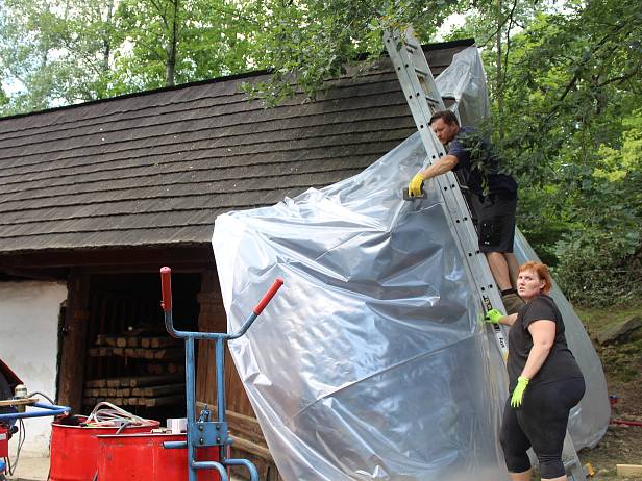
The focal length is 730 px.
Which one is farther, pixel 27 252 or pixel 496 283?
pixel 27 252

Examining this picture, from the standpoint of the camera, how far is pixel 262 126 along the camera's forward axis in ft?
26.5

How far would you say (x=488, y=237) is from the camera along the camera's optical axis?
4.84 m

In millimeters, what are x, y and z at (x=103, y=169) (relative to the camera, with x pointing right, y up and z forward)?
(-2619, 861, 8715)

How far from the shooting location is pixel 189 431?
3122 mm

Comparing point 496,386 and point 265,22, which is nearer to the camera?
point 496,386

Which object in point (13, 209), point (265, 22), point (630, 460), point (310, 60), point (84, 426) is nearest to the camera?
point (84, 426)

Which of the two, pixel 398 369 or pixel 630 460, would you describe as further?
pixel 630 460

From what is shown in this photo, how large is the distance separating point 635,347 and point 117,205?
22.4 ft

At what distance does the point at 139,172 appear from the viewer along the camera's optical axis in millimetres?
8237

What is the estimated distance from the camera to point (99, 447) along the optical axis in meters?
3.62

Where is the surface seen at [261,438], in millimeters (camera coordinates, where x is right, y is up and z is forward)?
(-481, -1591, 5834)

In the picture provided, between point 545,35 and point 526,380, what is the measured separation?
11.7 feet

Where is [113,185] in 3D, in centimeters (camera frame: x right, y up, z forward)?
(-235, 62, 816)

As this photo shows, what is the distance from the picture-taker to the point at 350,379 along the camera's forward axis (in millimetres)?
4191

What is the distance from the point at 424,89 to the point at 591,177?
1.35 m

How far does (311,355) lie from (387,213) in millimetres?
1136

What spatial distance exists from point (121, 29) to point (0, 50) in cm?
803

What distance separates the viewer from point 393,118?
7024mm

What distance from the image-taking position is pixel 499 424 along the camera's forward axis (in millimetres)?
4616

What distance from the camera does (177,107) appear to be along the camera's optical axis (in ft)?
31.3

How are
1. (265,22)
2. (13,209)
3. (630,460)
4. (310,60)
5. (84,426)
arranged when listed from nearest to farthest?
(84,426) < (630,460) < (310,60) < (13,209) < (265,22)

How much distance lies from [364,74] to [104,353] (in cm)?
425
